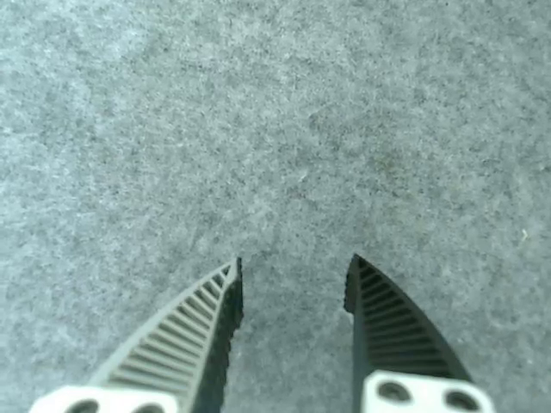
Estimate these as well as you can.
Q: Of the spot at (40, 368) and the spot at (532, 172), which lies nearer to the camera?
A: The spot at (40, 368) sits closer.
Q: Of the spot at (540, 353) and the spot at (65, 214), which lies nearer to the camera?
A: The spot at (65, 214) sits closer.
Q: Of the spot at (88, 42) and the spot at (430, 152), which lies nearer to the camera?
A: The spot at (88, 42) sits closer.
